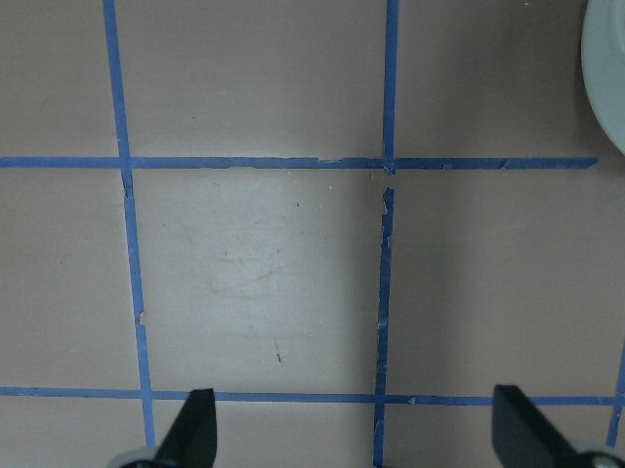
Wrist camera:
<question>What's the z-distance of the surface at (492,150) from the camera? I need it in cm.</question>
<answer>39.7 cm</answer>
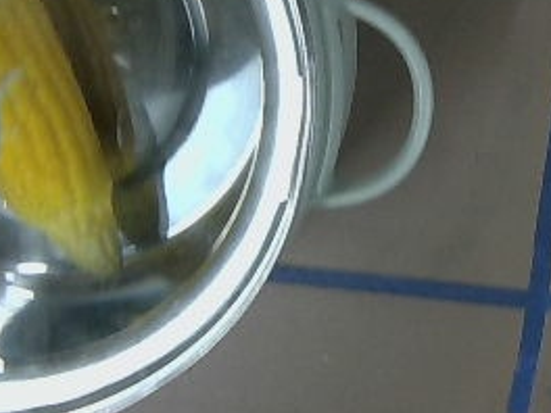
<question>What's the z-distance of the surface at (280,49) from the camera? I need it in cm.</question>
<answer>30.1 cm</answer>
